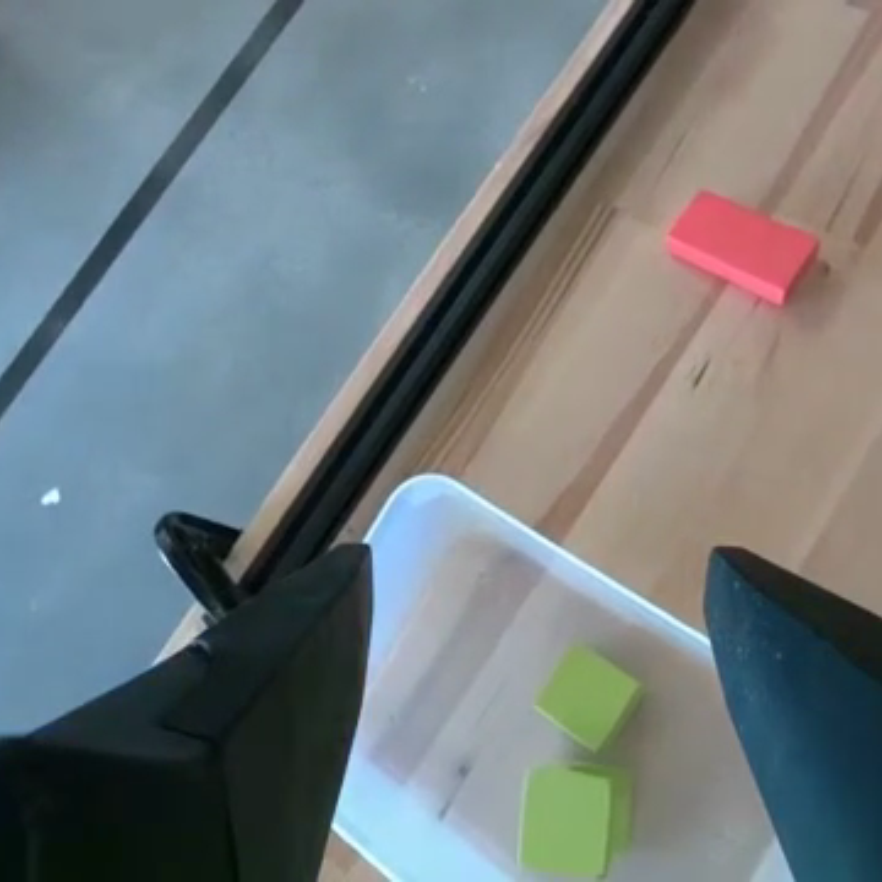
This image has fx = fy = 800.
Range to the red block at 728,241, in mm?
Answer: approx. 355 millimeters
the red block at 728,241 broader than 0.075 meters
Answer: no
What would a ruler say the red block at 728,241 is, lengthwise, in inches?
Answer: approx. 2 inches
